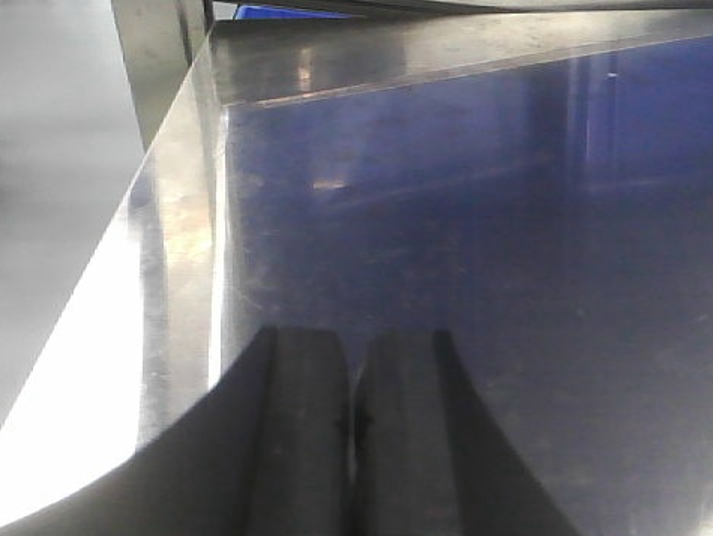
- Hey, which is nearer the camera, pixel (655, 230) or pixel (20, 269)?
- Pixel (655, 230)
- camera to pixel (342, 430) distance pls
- 3.5 inches
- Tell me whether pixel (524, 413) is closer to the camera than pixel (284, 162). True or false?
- True
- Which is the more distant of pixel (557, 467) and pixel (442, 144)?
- Pixel (442, 144)
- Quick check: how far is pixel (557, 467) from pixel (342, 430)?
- 6.6 inches
